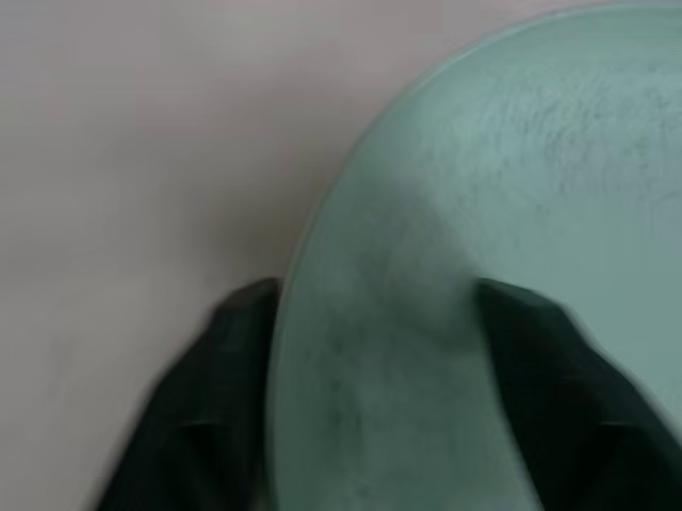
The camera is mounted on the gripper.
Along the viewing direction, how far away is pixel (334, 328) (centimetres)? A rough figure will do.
9 centimetres
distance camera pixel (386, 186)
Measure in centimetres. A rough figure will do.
10 centimetres
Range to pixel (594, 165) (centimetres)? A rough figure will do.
12 centimetres
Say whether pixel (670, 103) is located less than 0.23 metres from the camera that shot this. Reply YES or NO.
YES
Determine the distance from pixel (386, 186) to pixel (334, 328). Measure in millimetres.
35 millimetres
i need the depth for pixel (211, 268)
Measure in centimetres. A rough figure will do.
10 centimetres
